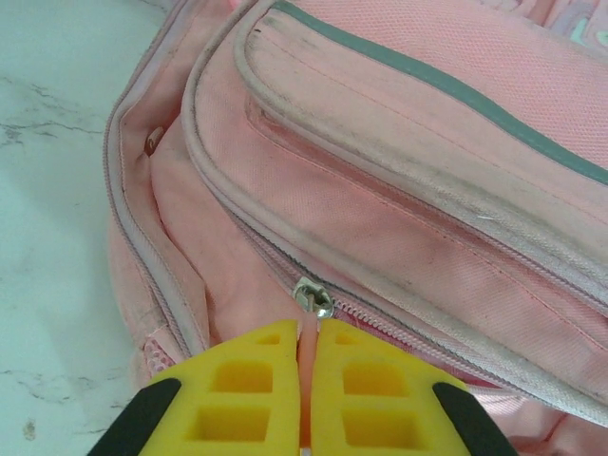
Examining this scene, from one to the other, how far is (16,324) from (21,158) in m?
0.080

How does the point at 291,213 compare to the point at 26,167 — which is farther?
the point at 26,167

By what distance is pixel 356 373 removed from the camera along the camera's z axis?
70 millimetres

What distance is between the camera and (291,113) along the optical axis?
0.131 m

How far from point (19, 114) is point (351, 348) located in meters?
0.203

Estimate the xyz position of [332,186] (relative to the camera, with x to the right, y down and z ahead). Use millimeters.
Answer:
(11, -14, 134)

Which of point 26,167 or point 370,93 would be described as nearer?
point 370,93

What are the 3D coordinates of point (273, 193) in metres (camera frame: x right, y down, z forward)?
(-0.011, -0.012, 0.136)

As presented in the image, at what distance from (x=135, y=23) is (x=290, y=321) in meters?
0.215

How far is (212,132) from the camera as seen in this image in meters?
0.147

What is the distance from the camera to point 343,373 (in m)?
0.068

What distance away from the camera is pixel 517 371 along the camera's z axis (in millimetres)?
112

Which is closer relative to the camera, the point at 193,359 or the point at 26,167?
the point at 193,359

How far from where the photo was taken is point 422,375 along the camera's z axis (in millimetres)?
65

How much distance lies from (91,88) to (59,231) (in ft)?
0.262

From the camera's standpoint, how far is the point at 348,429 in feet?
0.183

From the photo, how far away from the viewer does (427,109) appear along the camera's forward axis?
0.446 ft

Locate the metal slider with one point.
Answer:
(312, 300)
